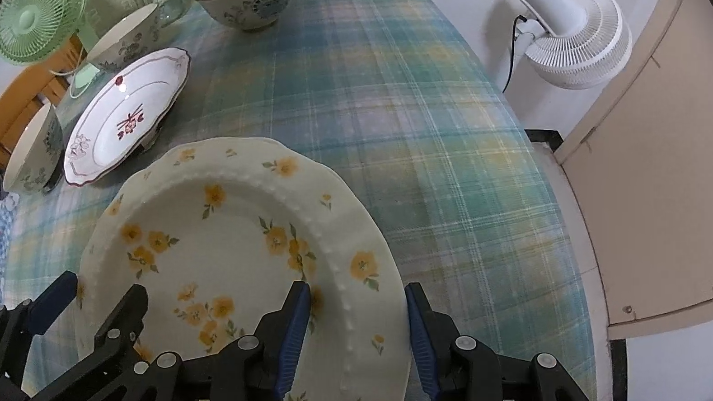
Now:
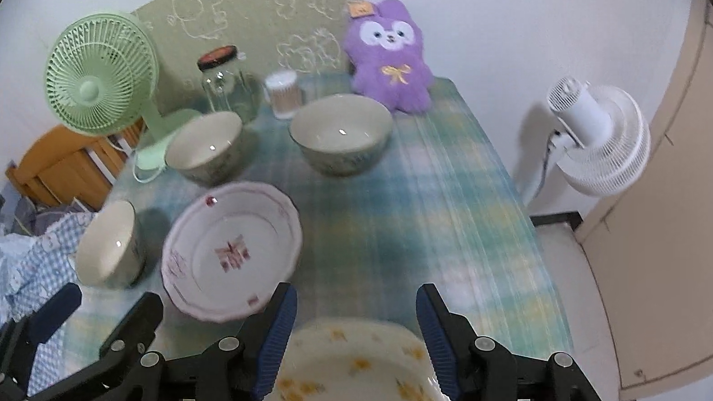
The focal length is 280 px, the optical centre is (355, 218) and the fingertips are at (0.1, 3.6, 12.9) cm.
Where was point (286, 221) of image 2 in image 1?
[177, 72]
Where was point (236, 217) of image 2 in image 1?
[141, 90]
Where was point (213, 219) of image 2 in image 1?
[120, 99]
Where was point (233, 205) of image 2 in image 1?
[140, 79]
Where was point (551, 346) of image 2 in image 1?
[525, 200]
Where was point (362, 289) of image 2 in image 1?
[248, 123]
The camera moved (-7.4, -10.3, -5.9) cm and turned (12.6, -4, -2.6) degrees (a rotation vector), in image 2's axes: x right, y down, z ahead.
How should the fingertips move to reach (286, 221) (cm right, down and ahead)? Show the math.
Match in image 1: (177, 72)
Lens distortion: too large to triangulate
Depth by eye ≈ 29.7 cm
Right of the camera ≈ -7.6 cm
Down from the camera ≈ 0.3 cm
Offset = (right, down, depth) - fingertips = (-7.6, 0.3, 29.7) - (0.1, 3.6, 12.9) = (-7.7, -3.3, 16.8) cm
Is that point where the fingertips would close? no
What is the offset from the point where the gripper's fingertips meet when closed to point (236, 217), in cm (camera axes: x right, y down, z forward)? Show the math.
Match in image 1: (141, 90)
Lens distortion: too large to triangulate
Depth by eye ≈ 32.7 cm
Right of the camera ≈ -14.9 cm
Down from the camera ≈ -0.2 cm
Offset = (right, down, depth) - fingertips = (-14.9, -0.2, 32.7) - (0.1, 3.6, 12.9) = (-15.0, -3.8, 19.8) cm
Is that point where the fingertips would close? no
